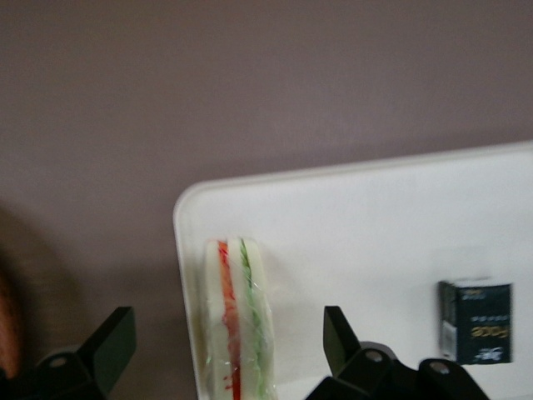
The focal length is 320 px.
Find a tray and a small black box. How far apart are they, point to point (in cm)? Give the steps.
Tray: pixel (361, 237), depth ≈ 31.6 cm
Small black box: pixel (476, 329), depth ≈ 29.1 cm
Difference across the image ≈ 12.7 cm
Depth difference = 31.6 − 29.1 = 2.5 cm
Distance = √(difference across the image² + depth difference²) = √(12.7² + 2.5²) = 12.9 cm
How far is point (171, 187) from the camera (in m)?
0.314
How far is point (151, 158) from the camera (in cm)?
31.4
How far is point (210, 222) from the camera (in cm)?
31.3
